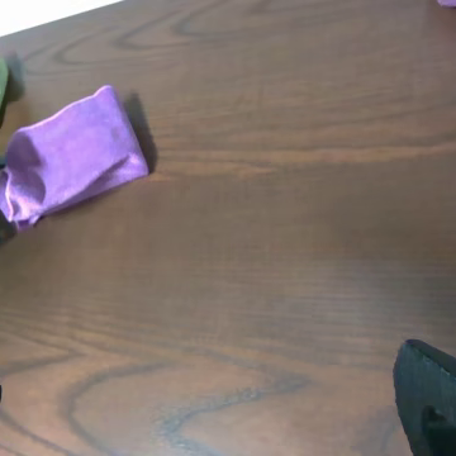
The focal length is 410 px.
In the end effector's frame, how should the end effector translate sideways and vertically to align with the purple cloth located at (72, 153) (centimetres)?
12.0 cm left, 3.7 cm down
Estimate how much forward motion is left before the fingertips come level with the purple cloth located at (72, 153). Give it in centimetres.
about 34.7 cm
